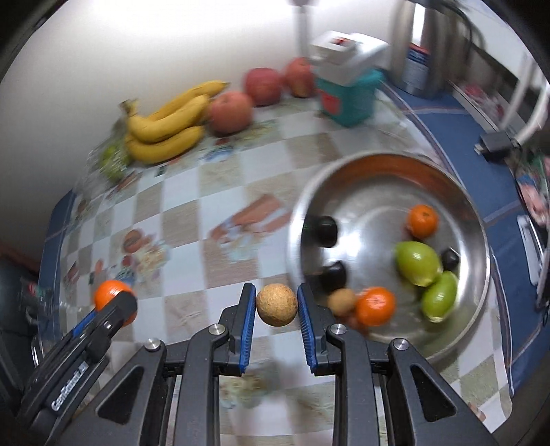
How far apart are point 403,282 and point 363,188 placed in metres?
0.12

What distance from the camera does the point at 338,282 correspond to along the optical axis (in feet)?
0.62

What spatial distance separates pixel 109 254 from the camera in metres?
0.28

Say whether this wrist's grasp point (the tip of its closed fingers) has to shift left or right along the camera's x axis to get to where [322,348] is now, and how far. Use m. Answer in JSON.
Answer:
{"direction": "right", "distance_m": 0.018}

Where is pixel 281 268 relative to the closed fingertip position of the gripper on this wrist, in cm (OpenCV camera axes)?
(0.7, -0.3, 9.1)

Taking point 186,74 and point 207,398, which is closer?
point 207,398

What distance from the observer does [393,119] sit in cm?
26.4

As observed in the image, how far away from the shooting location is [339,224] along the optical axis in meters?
0.22

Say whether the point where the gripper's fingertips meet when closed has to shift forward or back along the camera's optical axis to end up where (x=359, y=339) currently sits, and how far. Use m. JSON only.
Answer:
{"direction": "back", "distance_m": 0.058}

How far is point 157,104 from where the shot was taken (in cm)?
33.1

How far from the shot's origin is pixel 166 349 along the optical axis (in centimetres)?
6.9

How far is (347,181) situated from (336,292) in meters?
0.12

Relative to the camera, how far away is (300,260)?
0.19 metres

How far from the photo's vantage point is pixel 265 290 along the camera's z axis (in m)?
0.12

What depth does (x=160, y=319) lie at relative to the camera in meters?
0.23

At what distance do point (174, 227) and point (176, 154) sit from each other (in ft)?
0.46

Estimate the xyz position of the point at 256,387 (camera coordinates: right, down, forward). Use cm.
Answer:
(-1.8, 15.8, 17.8)

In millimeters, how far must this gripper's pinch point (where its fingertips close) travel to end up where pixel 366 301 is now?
90

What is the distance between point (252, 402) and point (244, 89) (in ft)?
1.49

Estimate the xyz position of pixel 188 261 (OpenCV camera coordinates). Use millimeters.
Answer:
(-105, 32, 245)

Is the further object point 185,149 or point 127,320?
point 185,149

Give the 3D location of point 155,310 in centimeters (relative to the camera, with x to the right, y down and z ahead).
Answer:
(-15.4, 9.7, 23.1)

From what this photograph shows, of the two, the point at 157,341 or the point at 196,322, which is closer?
the point at 157,341

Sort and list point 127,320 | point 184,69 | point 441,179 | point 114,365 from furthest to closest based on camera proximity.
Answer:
point 184,69 > point 114,365 > point 441,179 > point 127,320

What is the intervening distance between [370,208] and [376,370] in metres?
0.19

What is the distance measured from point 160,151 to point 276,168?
208mm

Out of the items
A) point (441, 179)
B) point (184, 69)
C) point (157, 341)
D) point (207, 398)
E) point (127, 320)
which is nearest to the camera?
point (207, 398)
